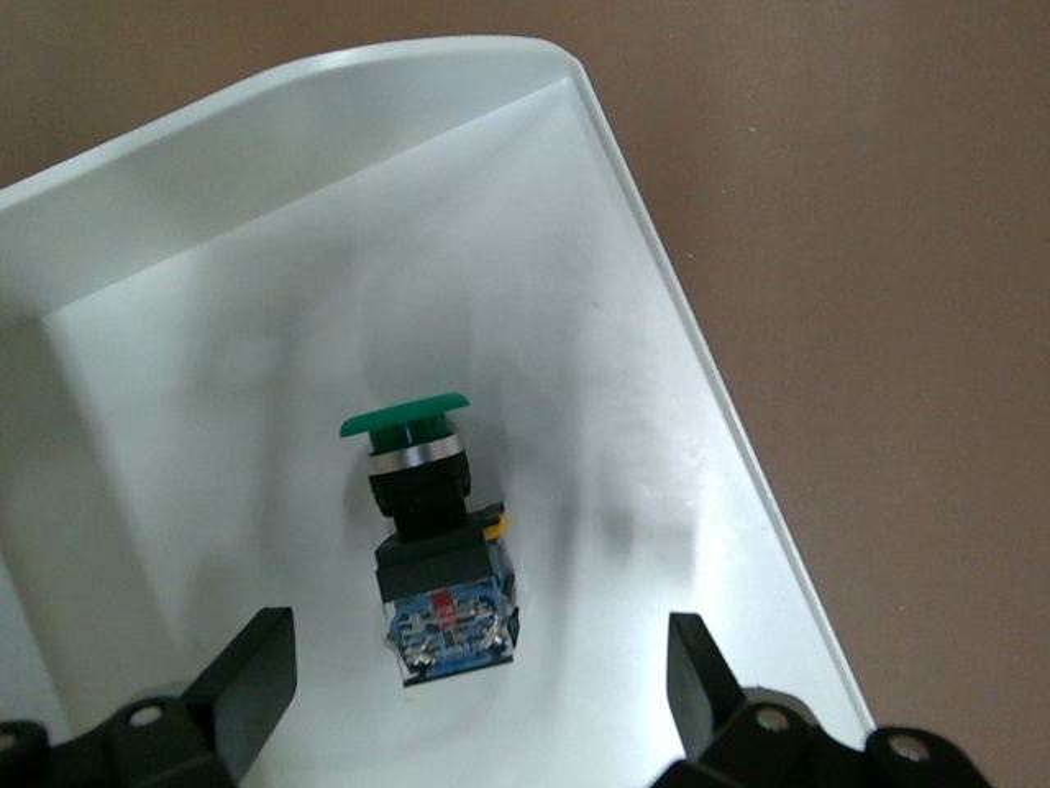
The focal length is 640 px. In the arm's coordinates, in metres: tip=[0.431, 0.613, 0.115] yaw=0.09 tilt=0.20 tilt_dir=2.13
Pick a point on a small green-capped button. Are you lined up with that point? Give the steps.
Small green-capped button: at (432, 534)
Spot straight below the gripper: (494, 612)
Gap right in the picture ≈ -0.017 m
Gap up in the picture ≈ 0.022 m
Picture right, in the arm's axes = (cos(yaw), sin(yaw)) = (cos(0.09), sin(0.09)) = (0.996, 0.090)
Picture up, in the arm's axes = (-sin(yaw), cos(yaw)) = (-0.090, 0.996)
Move = gap right · picture right + gap up · picture up = -0.017 · (0.996, 0.090) + 0.022 · (-0.090, 0.996) = (-0.019, 0.020) m
Target = tip + move = (0.431, 0.613) + (-0.019, 0.020) = (0.412, 0.633) m
Distance to move = √((-0.019)² + 0.020²) = 0.028 m
Lined up (within 0.02 m)? 0.028 ≥ 0.02, so no
